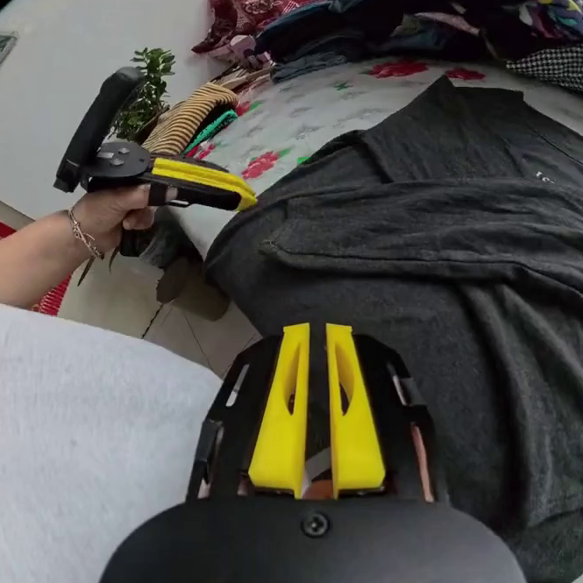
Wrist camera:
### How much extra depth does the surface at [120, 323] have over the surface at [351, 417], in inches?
65.8

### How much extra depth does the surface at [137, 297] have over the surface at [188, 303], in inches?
12.7

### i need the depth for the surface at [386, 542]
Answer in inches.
1.2

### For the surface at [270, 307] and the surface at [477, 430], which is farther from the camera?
surface at [270, 307]

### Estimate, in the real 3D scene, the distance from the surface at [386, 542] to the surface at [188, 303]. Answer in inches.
60.6

